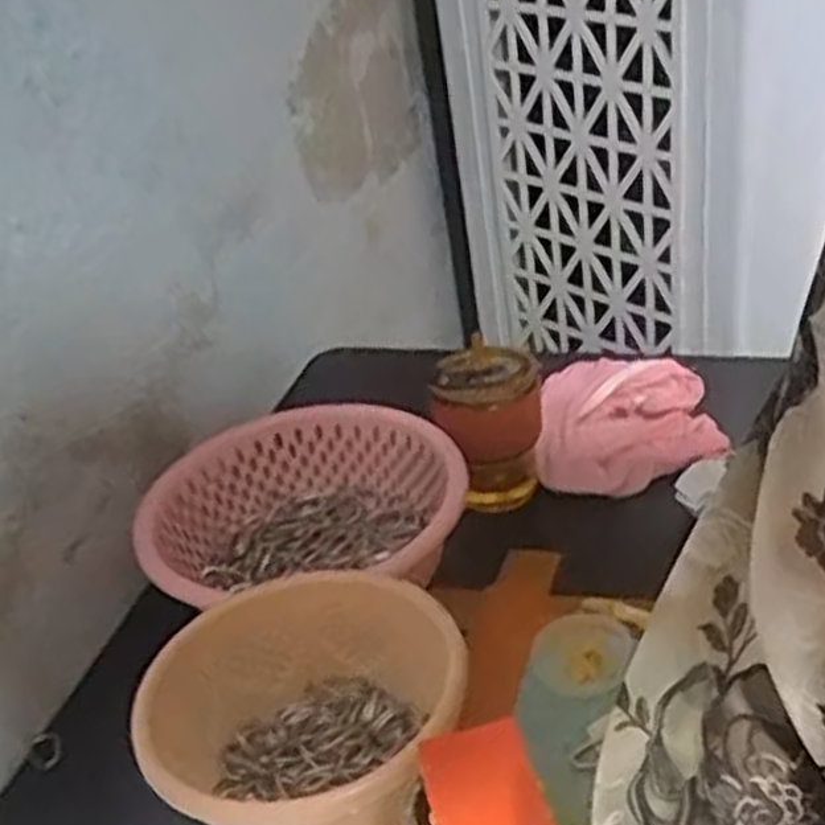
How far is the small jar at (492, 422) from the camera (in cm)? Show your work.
Opposite edges: (480, 334), (480, 512)
True size ~ 13.8 cm
Size in pixels = 512 - 334 = 178 px
Focal length ~ 1050 px
Distance from the camera = focal length * true size / size in pixels = 1050 * 13.8 / 178 = 81.4 cm
